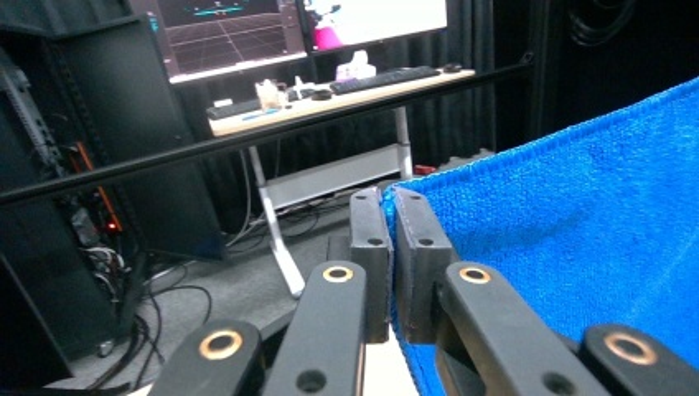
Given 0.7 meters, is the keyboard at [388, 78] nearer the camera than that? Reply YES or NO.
NO
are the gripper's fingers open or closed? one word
closed
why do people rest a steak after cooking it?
so it keeps its juices
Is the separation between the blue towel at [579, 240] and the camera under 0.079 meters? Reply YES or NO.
NO
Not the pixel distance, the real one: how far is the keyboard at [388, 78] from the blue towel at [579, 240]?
roughly 1.34 meters
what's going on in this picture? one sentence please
a dark robot gripper is holding the edge of a bright blue towel, with a desk and two screens in the background.
